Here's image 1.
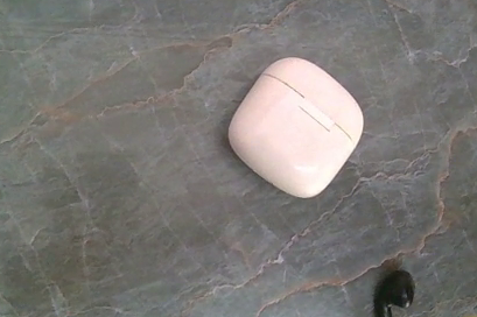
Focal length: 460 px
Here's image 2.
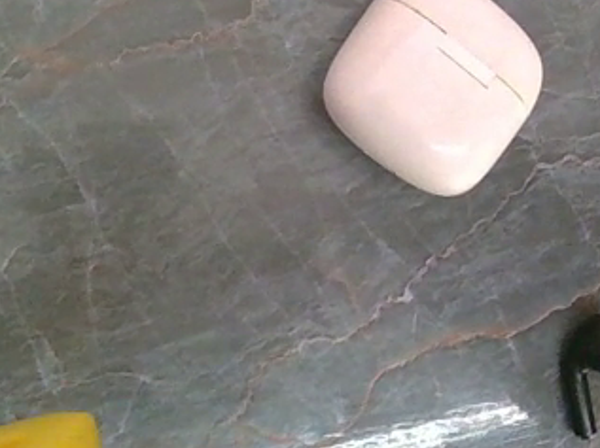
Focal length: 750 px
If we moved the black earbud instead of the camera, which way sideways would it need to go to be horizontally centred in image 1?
Left.
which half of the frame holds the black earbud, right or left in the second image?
Right.
